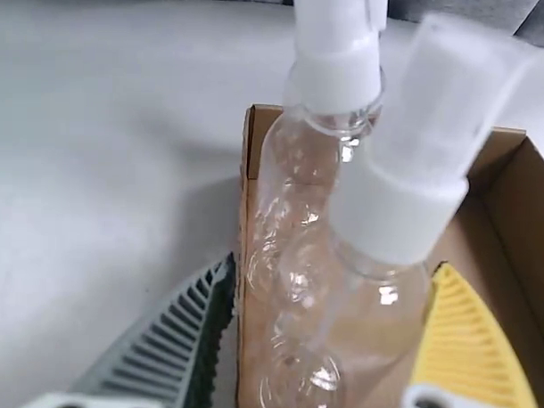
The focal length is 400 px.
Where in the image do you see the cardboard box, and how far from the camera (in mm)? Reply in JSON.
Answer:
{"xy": [509, 197], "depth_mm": 232}

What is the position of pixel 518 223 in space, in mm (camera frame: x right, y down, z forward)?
(136, 11, 223)

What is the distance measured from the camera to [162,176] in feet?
0.79

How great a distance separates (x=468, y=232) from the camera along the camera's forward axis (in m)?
0.24

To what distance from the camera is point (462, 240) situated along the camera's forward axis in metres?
0.23

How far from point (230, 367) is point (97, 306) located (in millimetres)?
67

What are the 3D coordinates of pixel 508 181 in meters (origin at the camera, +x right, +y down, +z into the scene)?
(0.137, -0.013, 0.234)

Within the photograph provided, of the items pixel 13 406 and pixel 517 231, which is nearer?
pixel 13 406

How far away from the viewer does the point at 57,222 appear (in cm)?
21.0

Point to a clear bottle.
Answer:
[366, 295]

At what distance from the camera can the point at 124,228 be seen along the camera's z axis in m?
0.21

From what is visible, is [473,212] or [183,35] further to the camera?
[183,35]

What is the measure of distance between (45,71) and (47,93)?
2.8 centimetres

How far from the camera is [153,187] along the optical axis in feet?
0.76

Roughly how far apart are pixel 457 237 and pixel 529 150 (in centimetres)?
6.0

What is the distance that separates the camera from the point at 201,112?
0.924 feet

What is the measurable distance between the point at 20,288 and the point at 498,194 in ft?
0.85

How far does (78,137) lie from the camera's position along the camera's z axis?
253mm

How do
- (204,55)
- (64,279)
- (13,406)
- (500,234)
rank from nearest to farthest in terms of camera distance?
(13,406) → (64,279) → (500,234) → (204,55)
